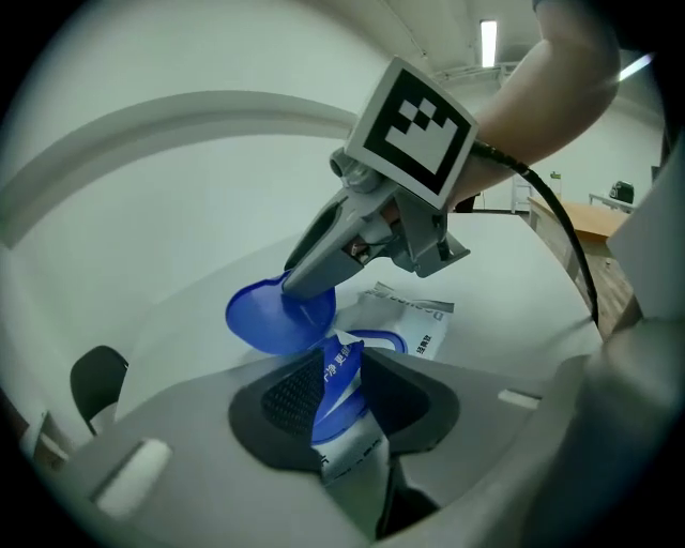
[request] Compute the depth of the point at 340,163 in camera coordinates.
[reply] The camera is 12.2cm from the point at 340,163.
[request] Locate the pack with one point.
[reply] 337,385
